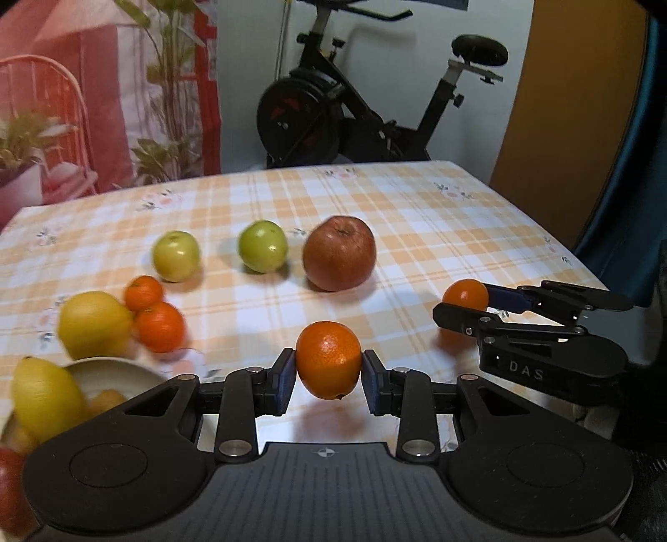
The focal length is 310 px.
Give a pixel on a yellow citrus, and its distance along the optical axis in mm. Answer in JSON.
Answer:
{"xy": [94, 324], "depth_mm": 174}

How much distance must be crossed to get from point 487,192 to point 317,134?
973mm

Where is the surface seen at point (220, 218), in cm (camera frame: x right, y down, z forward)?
(-12.6, -7.6, 35.3)

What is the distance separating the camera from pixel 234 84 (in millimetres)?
1228

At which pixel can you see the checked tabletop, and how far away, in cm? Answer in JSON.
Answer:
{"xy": [438, 234], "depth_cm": 36.0}

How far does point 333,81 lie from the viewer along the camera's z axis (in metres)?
1.080

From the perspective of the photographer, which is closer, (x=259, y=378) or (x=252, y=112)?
(x=259, y=378)

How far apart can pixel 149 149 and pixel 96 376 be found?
749 mm

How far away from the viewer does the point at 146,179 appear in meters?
0.729

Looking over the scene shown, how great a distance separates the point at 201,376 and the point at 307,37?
133.5 cm

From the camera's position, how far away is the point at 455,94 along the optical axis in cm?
100.8

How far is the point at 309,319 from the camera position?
25.2cm

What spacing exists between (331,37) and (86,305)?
1.405 m

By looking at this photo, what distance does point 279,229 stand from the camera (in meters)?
0.274

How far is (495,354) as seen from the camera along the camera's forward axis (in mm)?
149

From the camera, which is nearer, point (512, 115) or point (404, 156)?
point (512, 115)

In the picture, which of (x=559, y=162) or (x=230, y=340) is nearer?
(x=230, y=340)

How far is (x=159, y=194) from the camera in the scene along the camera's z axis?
394 mm

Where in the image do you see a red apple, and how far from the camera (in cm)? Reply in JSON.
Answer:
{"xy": [339, 252], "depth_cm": 24.4}

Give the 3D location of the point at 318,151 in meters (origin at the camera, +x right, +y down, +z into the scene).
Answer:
(-0.034, -0.586, 1.314)
